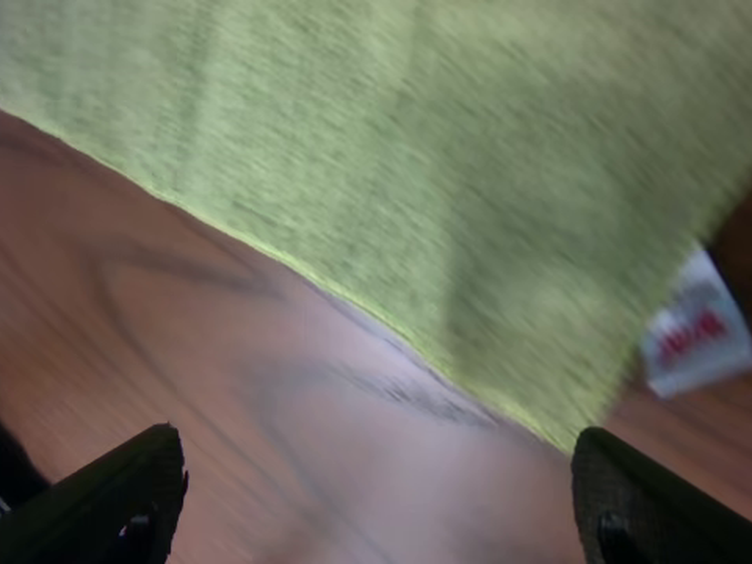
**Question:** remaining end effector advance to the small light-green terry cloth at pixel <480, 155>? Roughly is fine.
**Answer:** About 5 centimetres.

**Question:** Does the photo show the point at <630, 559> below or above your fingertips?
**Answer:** In the photo, the point at <630, 559> is below the fingertips.

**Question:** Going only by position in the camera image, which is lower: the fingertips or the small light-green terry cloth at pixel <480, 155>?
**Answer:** The fingertips are lower in the camera image.

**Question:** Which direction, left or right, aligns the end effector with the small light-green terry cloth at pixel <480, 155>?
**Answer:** Easy: right.

